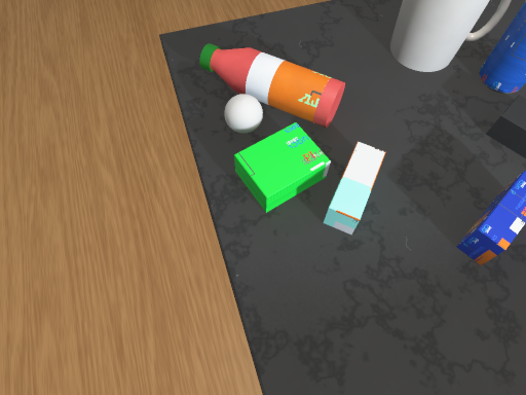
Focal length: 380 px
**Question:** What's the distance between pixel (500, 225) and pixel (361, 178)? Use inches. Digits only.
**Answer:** 5.1

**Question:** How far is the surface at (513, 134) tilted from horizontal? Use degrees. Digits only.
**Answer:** 90

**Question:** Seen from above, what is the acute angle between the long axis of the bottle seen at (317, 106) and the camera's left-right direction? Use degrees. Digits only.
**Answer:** 27

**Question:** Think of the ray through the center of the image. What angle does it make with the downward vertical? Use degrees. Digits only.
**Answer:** 29

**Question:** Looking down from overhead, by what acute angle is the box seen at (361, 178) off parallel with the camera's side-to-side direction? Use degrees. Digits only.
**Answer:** 65

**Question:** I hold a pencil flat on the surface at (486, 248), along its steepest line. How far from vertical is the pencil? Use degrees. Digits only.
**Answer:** 0

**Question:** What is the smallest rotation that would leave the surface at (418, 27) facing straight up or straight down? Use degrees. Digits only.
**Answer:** 87

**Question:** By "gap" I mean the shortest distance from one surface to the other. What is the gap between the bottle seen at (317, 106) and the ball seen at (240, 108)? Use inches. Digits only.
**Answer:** 0.3

